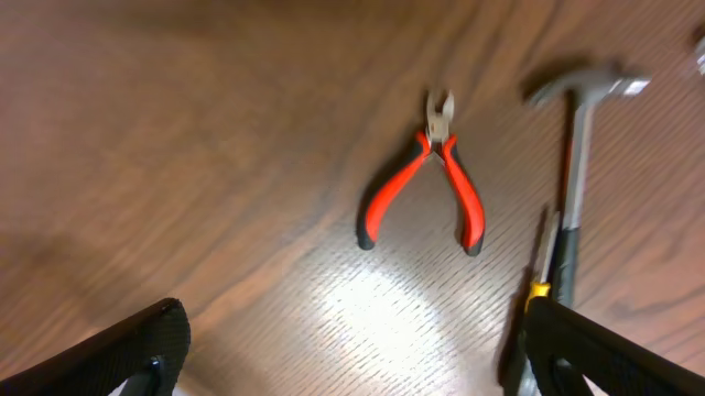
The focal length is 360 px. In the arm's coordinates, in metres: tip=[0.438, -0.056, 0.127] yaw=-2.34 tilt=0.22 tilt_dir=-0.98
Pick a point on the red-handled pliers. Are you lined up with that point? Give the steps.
Red-handled pliers: at (434, 138)
Spot straight below the gripper: (340, 205)
Error right in the image ≈ 0.057 m
Error up in the image ≈ 0.044 m
Image right, in the arm's axes = (cos(yaw), sin(yaw)) = (cos(-2.34), sin(-2.34)) = (-0.696, -0.718)
Image up, in the arm's axes = (-sin(yaw), cos(yaw)) = (0.718, -0.696)
Move = error right × image right + error up × image up = 0.057 × (-0.696, -0.718) + 0.044 × (0.718, -0.696) = (-0.008, -0.072) m
New position = tip + move = (0.438, -0.056) + (-0.008, -0.072) = (0.430, -0.128) m
Distance to move = √((-0.008)² + (-0.072)²) = 0.072 m
Lined up (within 0.02 m)? 0.072 ≥ 0.02, so no
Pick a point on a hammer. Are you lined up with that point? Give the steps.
Hammer: at (593, 83)
Spot straight below the gripper: (340, 205)
Error right in the image ≈ 0.150 m
Error up in the image ≈ 0.077 m
Image right, in the arm's axes = (cos(yaw), sin(yaw)) = (cos(-2.34), sin(-2.34)) = (-0.696, -0.718)
Image up, in the arm's axes = (-sin(yaw), cos(yaw)) = (0.718, -0.696)
Move = error right × image right + error up × image up = 0.150 × (-0.696, -0.718) + 0.077 × (0.718, -0.696) = (-0.049, -0.161) m
New position = tip + move = (0.438, -0.056) + (-0.049, -0.161) = (0.389, -0.217) m
Distance to move = √((-0.049)² + (-0.161)²) = 0.168 m
Lined up (within 0.02 m)? 0.168 ≥ 0.02, so no
